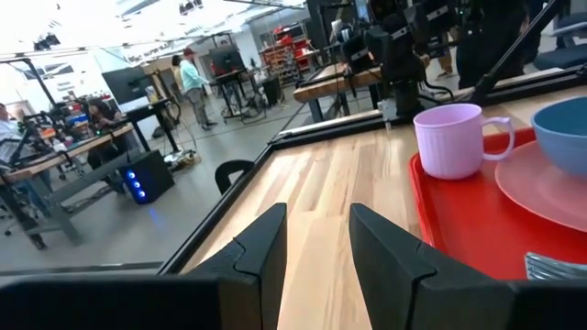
how much do we translate the arm in the plane at right angles to the fingers to target the fork
In cm, please. Roughly is fine. Format: JSON Count right and up as positive.
Answer:
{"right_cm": 22, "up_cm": -12}
Compute the lateral displacement of the cup at (449, 125) from the center of the fingertips. In cm, please. Roughly is fine. Format: JSON Use signs: + is right.
Answer:
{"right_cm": 21}
How far should the end effector advance along its axis to be level with the fork, in cm? Roughly is fine. Format: JSON
Answer:
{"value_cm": 12}
Along the approach axis only, how far from the fingertips to the cup at (449, 125), in cm? Roughly is fine. Format: JSON
Answer:
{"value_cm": 33}
